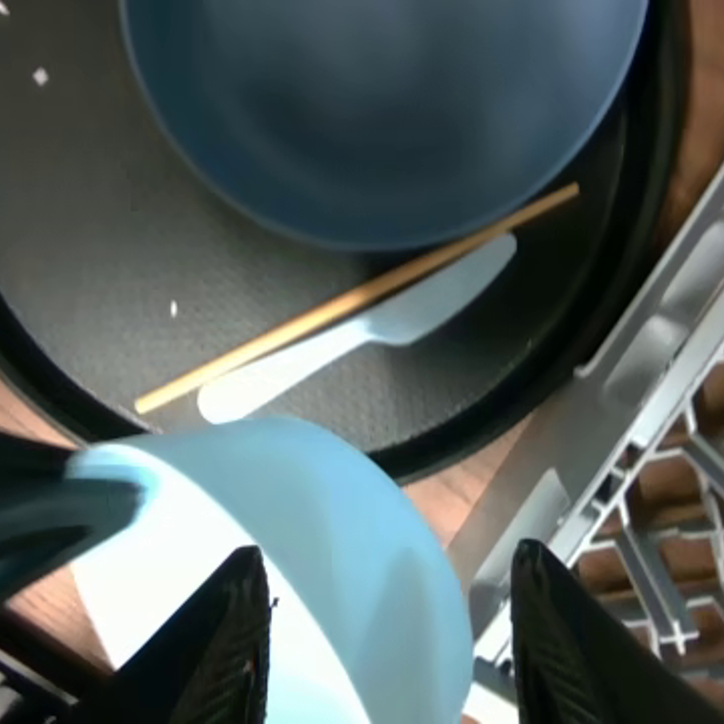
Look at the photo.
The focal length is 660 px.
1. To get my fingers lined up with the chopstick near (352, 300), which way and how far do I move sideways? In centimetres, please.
left: 1.9 cm
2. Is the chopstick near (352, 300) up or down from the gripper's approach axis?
down
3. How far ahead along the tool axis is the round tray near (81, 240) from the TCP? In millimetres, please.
about 249 mm
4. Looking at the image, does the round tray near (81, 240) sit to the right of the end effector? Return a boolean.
false
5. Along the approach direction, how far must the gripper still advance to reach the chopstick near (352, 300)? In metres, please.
about 0.222 m
